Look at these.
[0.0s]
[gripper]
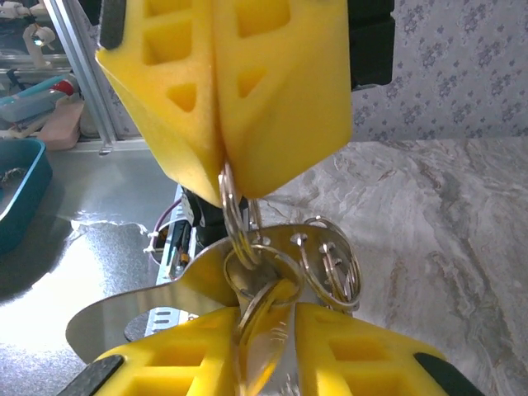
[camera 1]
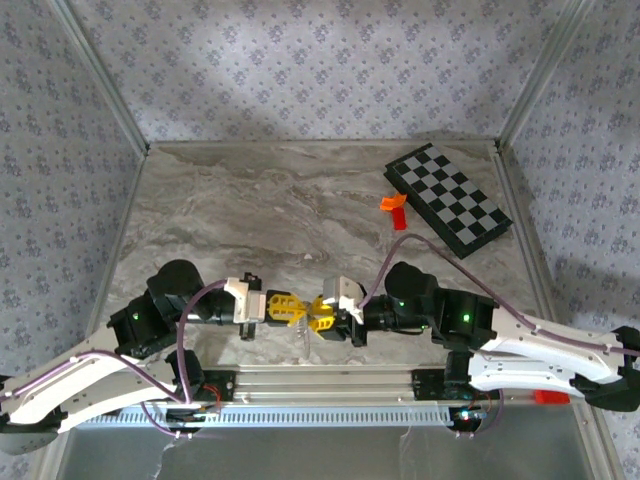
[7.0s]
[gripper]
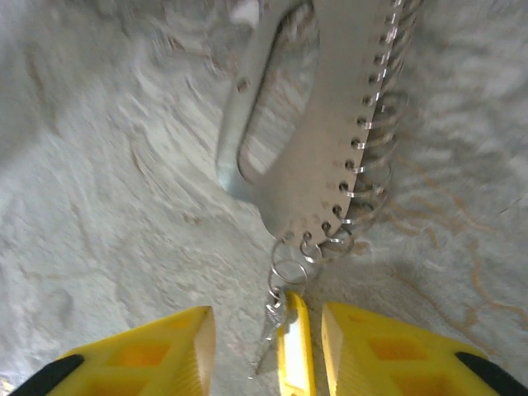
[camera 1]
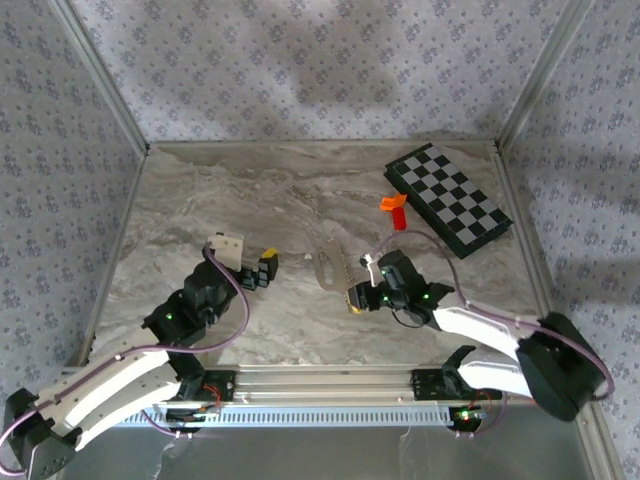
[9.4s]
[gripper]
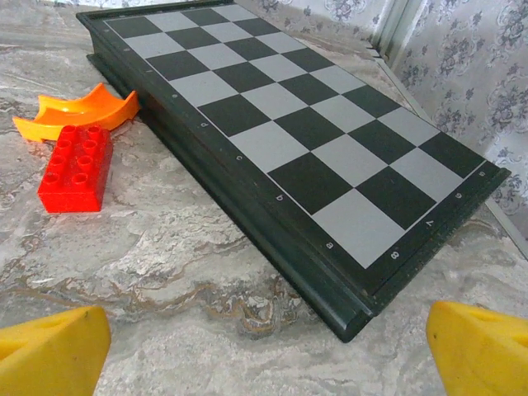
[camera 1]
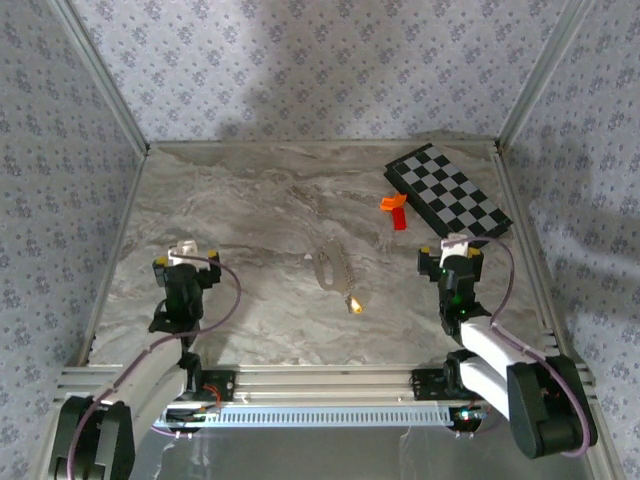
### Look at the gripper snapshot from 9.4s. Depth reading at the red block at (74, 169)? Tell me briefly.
21 cm or so.

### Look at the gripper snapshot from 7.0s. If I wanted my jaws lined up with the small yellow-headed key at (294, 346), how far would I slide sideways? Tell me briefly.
1 cm to the right.

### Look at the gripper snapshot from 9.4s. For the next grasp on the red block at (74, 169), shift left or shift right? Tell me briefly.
That's left.

